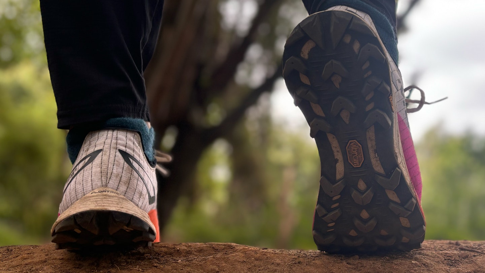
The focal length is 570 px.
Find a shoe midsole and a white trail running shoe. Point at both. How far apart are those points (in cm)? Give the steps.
Shoe midsole: at (104, 204), depth ≈ 46.9 cm
White trail running shoe: at (109, 194), depth ≈ 48.2 cm
Difference across the image ≈ 0.7 cm
Depth difference = 48.2 - 46.9 = 1.3 cm
Distance = √(difference across the image² + depth difference²) = √(0.7² + 1.3²) = 1.5 cm
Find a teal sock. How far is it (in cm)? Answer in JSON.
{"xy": [111, 123], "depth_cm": 52.5}
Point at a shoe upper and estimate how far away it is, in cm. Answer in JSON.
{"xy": [112, 169], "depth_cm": 50.4}
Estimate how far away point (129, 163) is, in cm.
51.8
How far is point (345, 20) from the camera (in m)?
0.53
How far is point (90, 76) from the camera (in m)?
0.52
